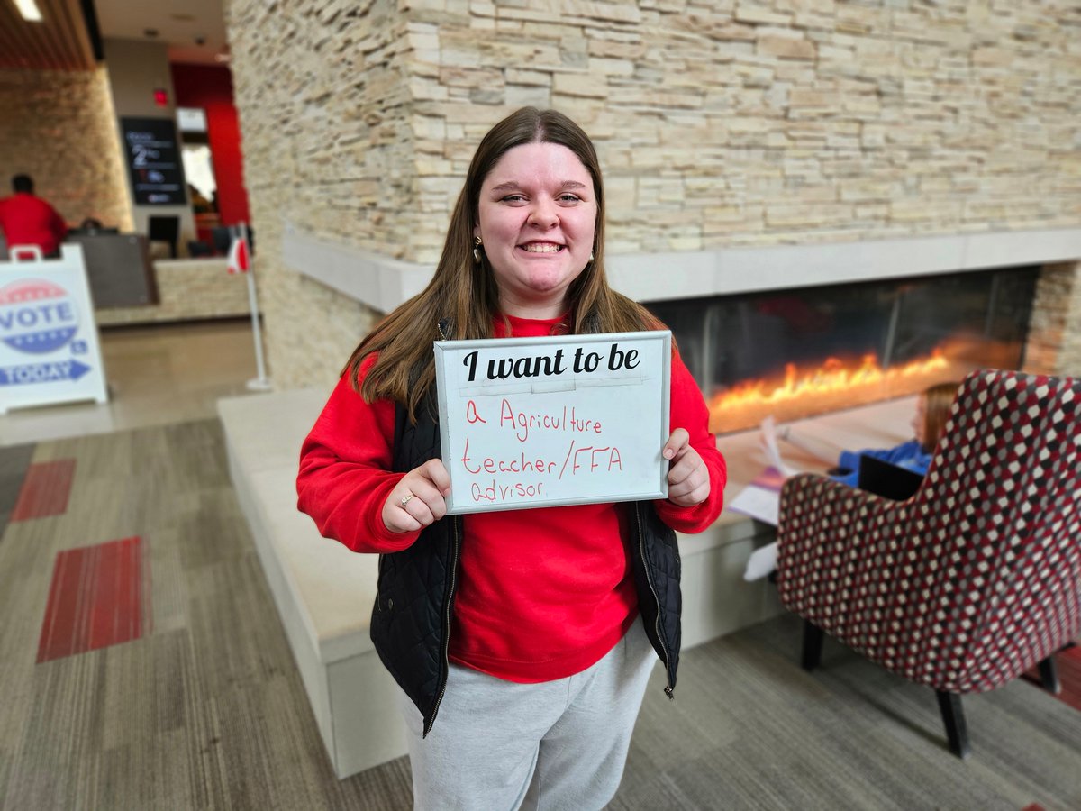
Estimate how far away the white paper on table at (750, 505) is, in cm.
228.3
